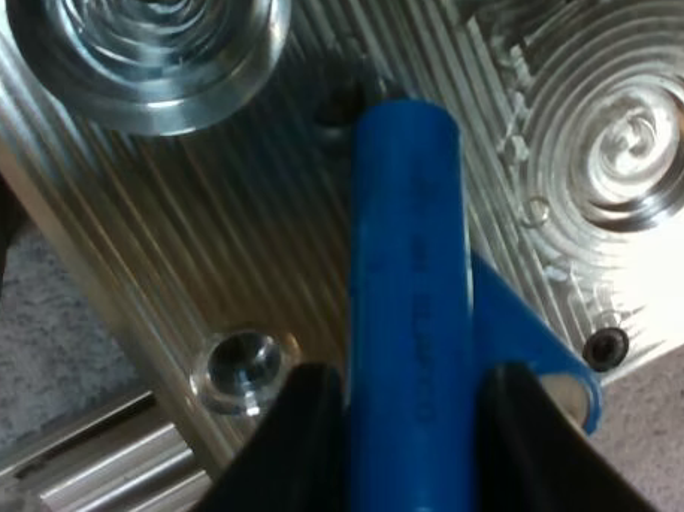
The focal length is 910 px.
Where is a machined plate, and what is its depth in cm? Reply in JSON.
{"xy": [644, 124], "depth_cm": 17.0}
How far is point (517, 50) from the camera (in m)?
0.16
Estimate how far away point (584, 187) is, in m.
0.17
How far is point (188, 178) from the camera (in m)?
0.15
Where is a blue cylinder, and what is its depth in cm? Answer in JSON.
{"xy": [412, 381], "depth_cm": 10.0}
